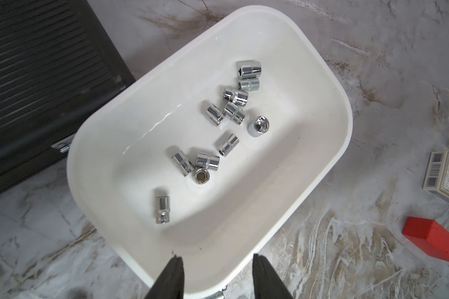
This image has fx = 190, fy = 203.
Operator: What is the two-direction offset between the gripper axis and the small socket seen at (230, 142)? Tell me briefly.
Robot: Roughly 13 mm to the right and 7 mm up.
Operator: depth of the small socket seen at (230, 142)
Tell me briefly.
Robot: 216 mm.
